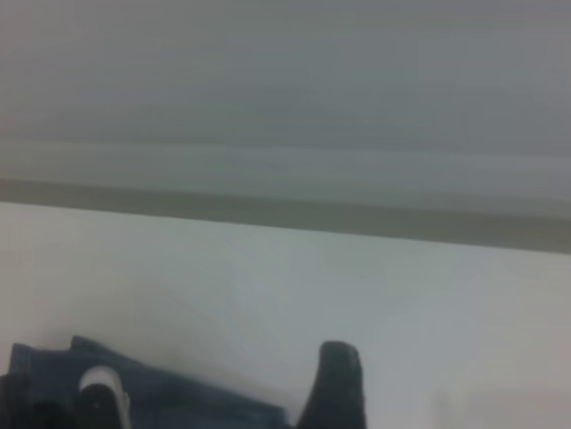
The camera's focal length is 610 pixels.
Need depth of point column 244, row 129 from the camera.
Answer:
61 centimetres
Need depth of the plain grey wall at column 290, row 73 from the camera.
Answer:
52 centimetres
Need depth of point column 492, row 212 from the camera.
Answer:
65 centimetres
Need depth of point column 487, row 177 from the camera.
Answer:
62 centimetres
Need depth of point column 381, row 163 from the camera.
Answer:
63 centimetres
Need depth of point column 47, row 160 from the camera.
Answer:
72 centimetres
